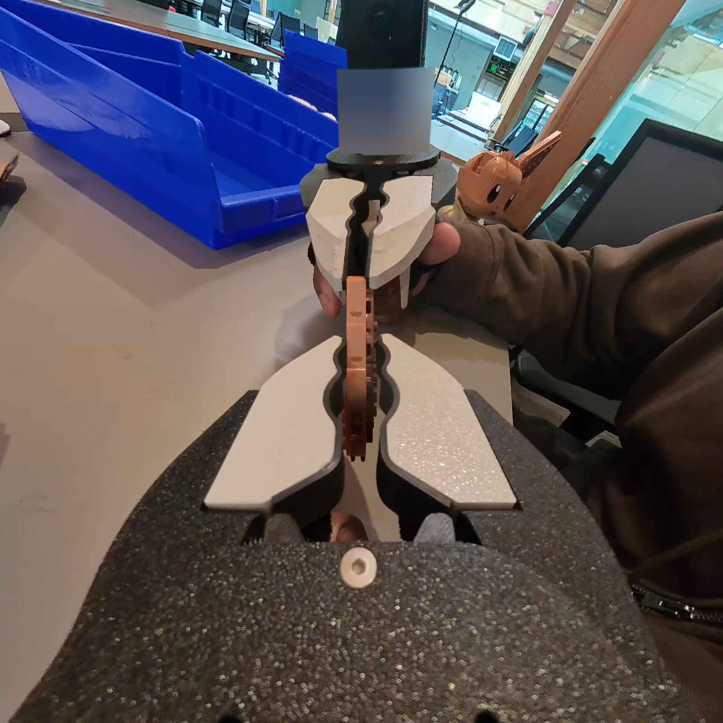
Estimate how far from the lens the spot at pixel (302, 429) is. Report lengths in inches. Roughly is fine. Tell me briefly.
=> Roughly 3 inches.
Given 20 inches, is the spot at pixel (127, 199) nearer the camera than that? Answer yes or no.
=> Yes.
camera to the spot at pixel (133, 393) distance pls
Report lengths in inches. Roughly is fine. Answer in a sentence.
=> The spot at pixel (133, 393) sits about 7 inches away.
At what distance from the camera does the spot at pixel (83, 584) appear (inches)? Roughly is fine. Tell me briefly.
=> Roughly 5 inches from the viewpoint.
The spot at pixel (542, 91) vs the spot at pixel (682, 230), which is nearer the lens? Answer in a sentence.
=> That's the spot at pixel (682, 230).
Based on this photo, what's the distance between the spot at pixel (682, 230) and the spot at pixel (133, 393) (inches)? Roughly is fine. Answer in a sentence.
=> It comes to 18 inches.
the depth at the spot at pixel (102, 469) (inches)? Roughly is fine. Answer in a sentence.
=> Its depth is about 6 inches.
